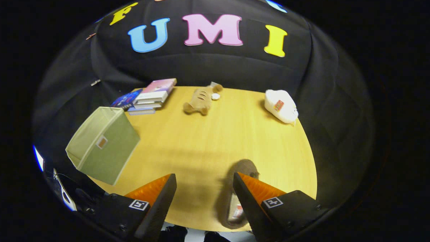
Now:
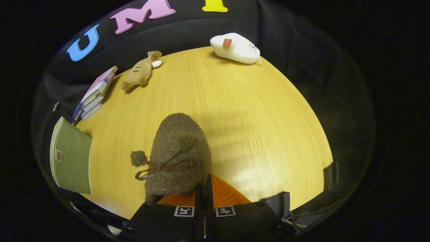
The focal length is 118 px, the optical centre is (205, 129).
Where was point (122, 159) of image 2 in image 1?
[174, 169]
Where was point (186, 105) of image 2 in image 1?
[238, 147]
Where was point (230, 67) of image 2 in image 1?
[271, 123]
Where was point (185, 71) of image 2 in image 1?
[239, 115]
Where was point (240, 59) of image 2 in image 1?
[282, 118]
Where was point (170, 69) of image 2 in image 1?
[226, 106]
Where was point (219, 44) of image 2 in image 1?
[271, 101]
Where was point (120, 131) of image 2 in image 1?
[176, 146]
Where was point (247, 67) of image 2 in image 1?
[284, 125]
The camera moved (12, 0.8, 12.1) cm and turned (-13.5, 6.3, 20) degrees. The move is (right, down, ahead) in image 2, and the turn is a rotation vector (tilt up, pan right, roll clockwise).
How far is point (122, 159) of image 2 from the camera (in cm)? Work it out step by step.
Match in image 1: (174, 169)
Lens distortion: too large to triangulate
Depth ≈ 24.0 cm
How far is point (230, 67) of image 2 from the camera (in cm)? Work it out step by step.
Match in image 1: (271, 123)
Lens distortion: too large to triangulate
Depth ≈ 34.4 cm
